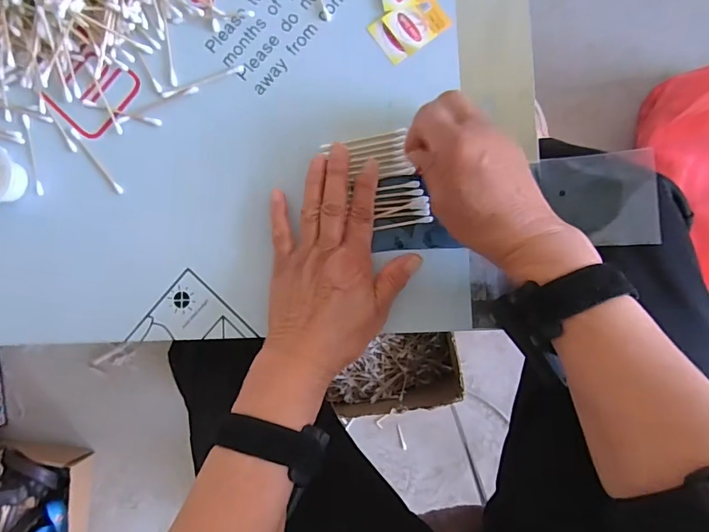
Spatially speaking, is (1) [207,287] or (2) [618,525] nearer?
(2) [618,525]

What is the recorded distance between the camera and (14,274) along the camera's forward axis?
412 mm

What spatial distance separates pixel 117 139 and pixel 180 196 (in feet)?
0.247

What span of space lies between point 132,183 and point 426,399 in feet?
1.582

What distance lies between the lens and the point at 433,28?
365 mm

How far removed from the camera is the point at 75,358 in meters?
0.867

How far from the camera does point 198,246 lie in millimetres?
384

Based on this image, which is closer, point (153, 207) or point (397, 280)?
point (397, 280)

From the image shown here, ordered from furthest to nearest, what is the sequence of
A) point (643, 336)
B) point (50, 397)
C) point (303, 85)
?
point (50, 397)
point (303, 85)
point (643, 336)

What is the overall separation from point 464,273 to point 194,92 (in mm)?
269

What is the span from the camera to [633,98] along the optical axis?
2.589 ft

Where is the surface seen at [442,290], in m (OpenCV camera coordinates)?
(0.070, 0.019, 0.370)

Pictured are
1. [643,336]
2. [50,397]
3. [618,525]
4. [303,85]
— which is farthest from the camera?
[50,397]

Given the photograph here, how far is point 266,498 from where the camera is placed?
0.278m

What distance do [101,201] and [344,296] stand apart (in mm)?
230

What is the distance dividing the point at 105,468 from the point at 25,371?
0.240 m

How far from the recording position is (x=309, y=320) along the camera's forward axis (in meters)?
0.327

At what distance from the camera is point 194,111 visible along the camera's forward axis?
15.04 inches

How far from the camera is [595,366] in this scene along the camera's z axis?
0.252 metres

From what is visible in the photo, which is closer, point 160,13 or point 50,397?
point 160,13

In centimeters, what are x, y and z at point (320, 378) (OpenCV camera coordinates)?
(-2.3, 7.7, 31.6)

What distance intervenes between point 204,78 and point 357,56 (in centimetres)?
13.0

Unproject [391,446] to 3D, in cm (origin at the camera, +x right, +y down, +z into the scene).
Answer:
(6.3, 31.4, 81.0)
